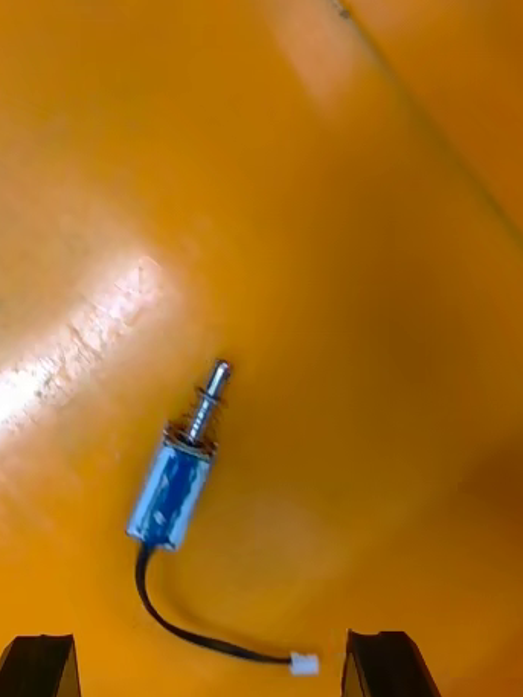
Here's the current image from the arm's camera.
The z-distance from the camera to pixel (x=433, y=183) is 16.3 cm.
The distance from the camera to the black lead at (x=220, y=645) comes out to 17.8 cm.
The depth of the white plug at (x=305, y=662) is 18.2 cm.
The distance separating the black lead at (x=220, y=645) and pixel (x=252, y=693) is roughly 2.0 cm.
